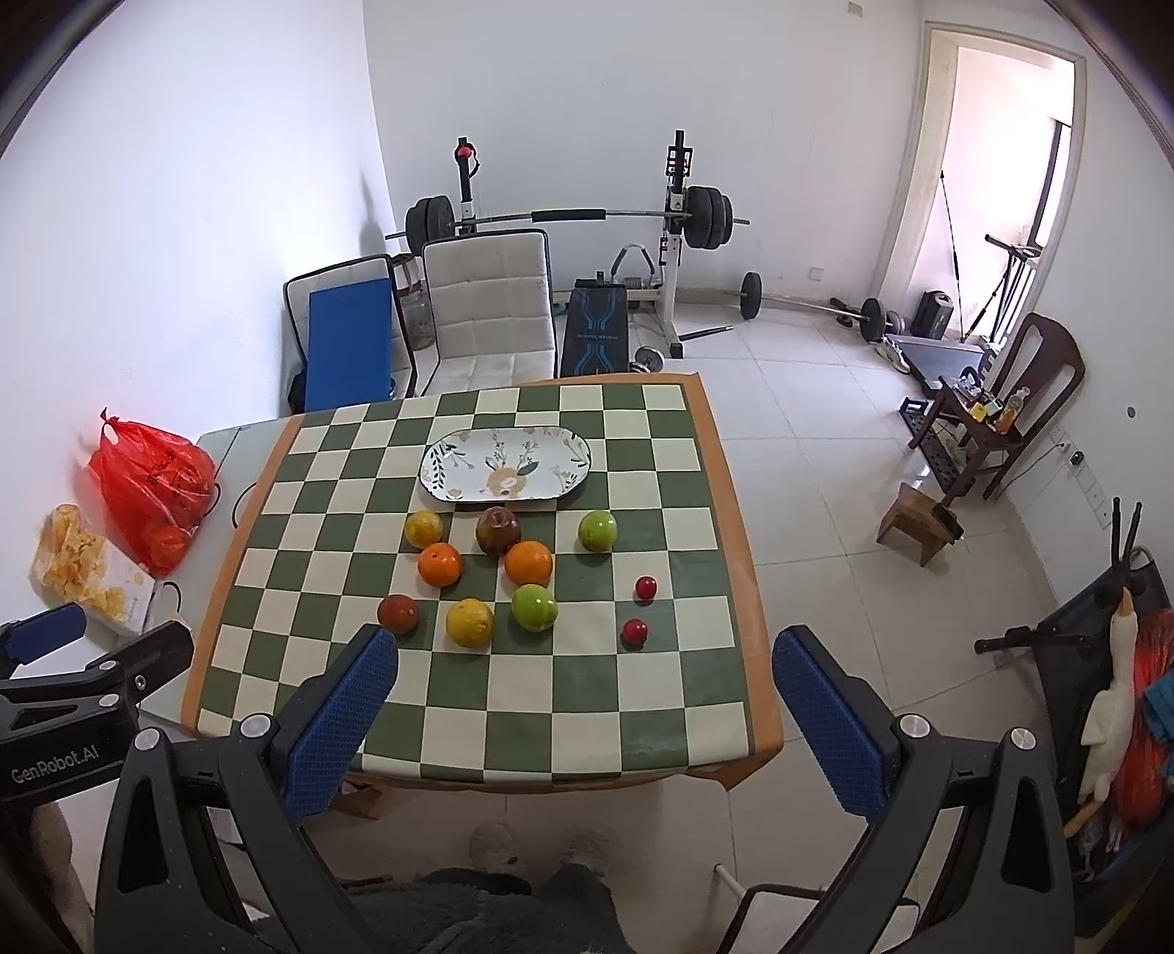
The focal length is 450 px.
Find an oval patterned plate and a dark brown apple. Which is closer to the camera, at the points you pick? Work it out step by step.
Oval patterned plate: at (491, 465), depth ~ 74.2 cm
Dark brown apple: at (499, 528), depth ~ 60.8 cm
Depths: 60.8 < 74.2
Answer: dark brown apple
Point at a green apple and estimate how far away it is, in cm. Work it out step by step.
Pixel: (536, 610)
Edges: (520, 586), (547, 628)
Apparent size = sqrt((547 - 520)**2 + (628 - 586)**2) = 50 px
True size ~ 6.2 cm
Depth = focal length * true size / apparent size = 450 * 6.2 / 50 = 55.8 cm
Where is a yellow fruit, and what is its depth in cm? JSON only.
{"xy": [470, 621], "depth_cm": 52.7}
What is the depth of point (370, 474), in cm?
74.6
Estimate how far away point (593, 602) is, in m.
0.597
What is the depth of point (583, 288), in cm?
220.4
